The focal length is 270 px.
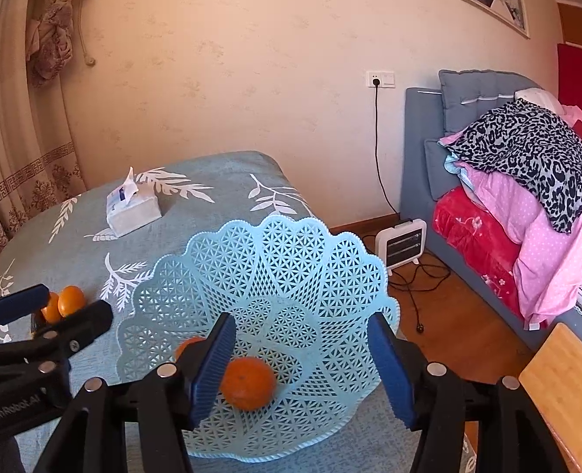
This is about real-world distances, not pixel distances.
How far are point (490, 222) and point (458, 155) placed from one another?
0.36 meters

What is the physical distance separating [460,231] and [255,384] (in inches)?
49.20

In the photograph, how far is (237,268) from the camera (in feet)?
0.87

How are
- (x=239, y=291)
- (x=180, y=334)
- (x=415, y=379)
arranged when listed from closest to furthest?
(x=415, y=379) < (x=180, y=334) < (x=239, y=291)

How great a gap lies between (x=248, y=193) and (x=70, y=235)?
1.276 ft

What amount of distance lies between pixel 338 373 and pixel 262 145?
1.17 metres

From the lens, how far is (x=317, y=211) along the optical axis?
4.827ft

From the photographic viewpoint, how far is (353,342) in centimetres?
18.3

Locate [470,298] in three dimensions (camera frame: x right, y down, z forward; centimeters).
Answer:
(89.1, 29.8, 109.1)

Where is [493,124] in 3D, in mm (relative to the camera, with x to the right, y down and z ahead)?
(1024, -593, 988)

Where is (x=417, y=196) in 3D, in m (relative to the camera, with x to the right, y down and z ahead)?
(0.718, -0.238, 1.403)

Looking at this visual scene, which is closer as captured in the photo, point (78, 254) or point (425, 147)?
point (78, 254)

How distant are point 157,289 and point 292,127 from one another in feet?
3.73

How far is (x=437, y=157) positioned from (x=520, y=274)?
71.8 centimetres

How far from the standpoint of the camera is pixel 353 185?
1449 millimetres

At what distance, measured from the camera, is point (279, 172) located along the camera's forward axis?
0.54 meters

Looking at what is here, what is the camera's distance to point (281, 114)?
3.787 feet

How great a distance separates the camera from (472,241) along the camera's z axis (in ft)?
3.33

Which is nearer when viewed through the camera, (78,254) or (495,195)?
(78,254)

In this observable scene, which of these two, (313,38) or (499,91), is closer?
(313,38)

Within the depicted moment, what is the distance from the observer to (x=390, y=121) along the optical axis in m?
1.31

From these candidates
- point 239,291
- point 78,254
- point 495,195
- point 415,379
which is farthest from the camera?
point 495,195

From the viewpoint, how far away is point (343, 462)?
4.70 inches
